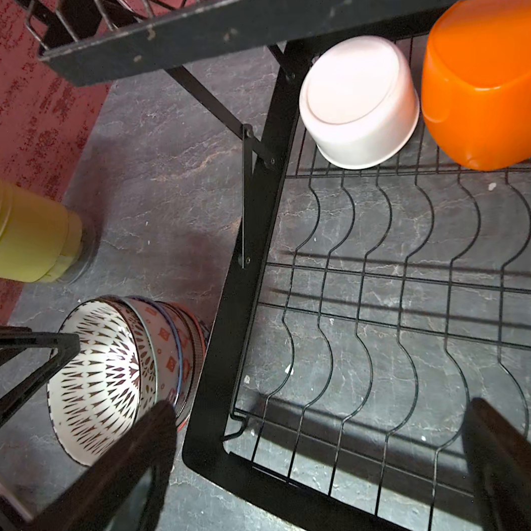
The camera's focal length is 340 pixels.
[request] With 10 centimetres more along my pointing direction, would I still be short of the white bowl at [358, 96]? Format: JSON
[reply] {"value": true}
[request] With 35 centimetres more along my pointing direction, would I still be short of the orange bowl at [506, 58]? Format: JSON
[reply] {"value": false}
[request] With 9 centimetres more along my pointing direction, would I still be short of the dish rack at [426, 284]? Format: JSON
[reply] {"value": true}
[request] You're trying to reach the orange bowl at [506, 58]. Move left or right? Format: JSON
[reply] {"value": "right"}
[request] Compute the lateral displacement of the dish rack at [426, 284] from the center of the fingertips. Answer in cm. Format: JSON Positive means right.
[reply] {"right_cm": 9.4}
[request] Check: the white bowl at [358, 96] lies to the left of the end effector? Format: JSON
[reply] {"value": false}
